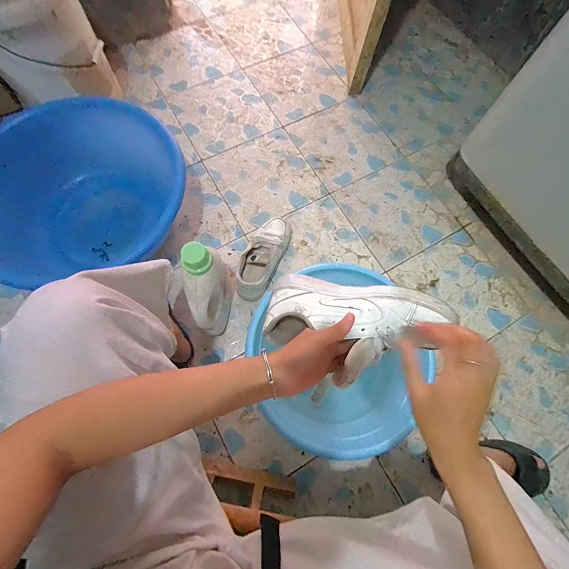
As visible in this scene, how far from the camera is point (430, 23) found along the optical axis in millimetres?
1153

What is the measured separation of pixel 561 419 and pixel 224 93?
140.7 cm

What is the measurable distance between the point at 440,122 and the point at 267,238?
0.815 meters

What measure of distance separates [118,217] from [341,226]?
788mm

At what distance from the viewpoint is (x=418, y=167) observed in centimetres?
96.8

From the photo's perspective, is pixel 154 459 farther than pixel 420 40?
No

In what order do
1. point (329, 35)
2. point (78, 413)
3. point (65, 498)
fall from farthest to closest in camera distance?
point (329, 35)
point (65, 498)
point (78, 413)

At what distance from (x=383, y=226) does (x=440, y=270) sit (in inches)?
8.34

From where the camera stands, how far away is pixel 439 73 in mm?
1121

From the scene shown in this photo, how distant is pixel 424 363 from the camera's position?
0.295 m

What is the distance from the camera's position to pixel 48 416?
0.804 feet

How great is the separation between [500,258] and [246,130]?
2.934ft

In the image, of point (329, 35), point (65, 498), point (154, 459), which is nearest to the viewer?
point (65, 498)

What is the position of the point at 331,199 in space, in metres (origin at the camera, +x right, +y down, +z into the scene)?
(0.148, -0.264, 0.912)

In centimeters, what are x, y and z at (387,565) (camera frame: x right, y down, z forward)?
(12.0, 32.9, 34.1)

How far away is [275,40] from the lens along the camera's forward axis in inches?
43.90

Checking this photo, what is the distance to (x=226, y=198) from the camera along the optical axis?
2.945 ft

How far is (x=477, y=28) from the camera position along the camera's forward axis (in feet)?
3.624

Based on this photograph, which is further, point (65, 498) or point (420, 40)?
point (420, 40)

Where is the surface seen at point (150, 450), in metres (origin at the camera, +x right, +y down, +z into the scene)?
(-0.165, 0.204, 0.359)

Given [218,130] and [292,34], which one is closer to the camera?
[218,130]

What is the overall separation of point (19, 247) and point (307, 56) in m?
1.191

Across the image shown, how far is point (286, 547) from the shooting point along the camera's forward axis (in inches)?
15.72
